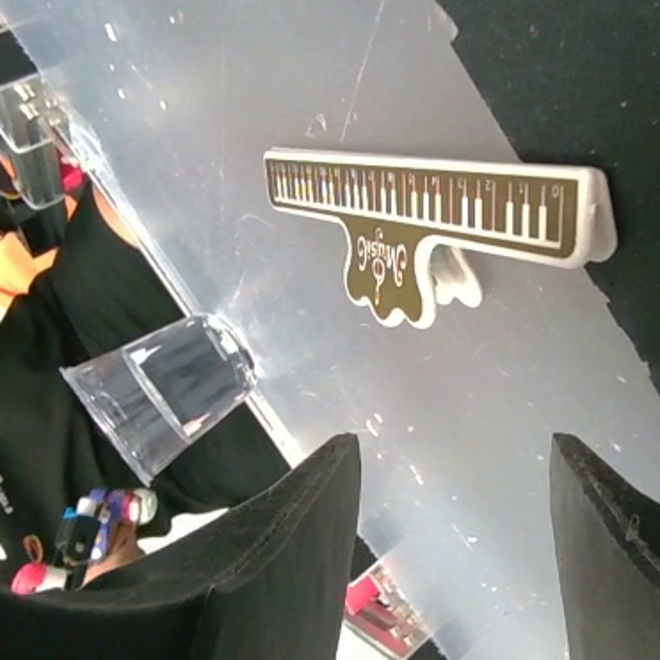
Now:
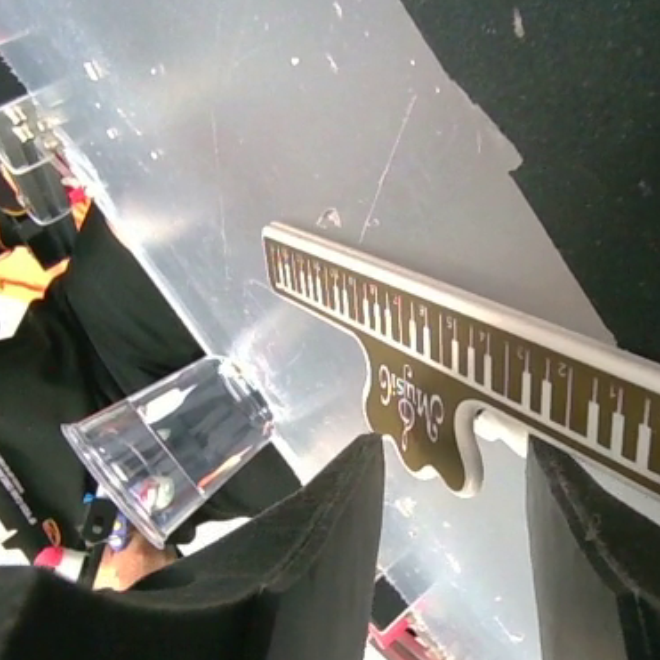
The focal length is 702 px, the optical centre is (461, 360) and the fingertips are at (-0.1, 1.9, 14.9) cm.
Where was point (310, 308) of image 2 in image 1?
[303, 210]
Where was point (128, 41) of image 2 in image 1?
out of view
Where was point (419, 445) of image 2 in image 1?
[388, 293]
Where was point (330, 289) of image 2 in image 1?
[319, 186]
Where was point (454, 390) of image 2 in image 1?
[414, 234]
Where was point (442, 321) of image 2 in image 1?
[404, 179]
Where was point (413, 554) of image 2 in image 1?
[383, 489]
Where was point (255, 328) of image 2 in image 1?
[244, 271]
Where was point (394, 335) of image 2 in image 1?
[369, 206]
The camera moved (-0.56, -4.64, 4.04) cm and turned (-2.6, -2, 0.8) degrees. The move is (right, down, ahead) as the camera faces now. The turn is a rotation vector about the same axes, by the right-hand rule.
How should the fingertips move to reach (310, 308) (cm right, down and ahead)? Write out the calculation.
In image 1: (303, 210)
Lens distortion: small
Without the rotation = (303, 210) rotated by (2.6, 2, -0.8) degrees = (325, 180)
Parallax in y = 180 - 308 = -128 px
Pixels from centre = 180 - 360 = -180 px
Depth = (focal length * move down - pixels from centre * move ahead) / parallax = (702 * (-4.64) - (-180) * 4.04) / (-128) = (-3257.28 - (-727.2)) / (-128) = -2530.08 / (-128) = 19.8 cm
Right of the camera = (x - centre x) * depth / focal length = (310 - 461) * 19.8 / 702 = -4.3 cm
Down from the camera = (y - centre y) * depth / focal length = (308 - 360) * 19.8 / 702 = -1.5 cm
From the fingertips = (right, down, depth) - fingertips = (-4.3, -1.5, 19.8) - (-0.1, 1.9, 14.9) = (-4.2, -3.4, 4.9) cm
Would closing now pinch that exact spot? no
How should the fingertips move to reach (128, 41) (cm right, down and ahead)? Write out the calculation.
In image 1: out of view, so can't triangulate
Depth by eye ≈ 20.9 cm
Right of the camera = (x - centre x) * depth / focal length = (128 - 461) * 20.9 / 702 = -9.9 cm
Down from the camera = (y - centre y) * depth / focal length = (41 - 360) * 20.9 / 702 = -9.5 cm
From the fingertips = (right, down, depth) - fingertips = (-9.9, -9.5, 20.9) - (-0.1, 1.9, 14.9) = (-9.8, -11.4, 6.0) cm
Would closing now pinch that exact spot? no
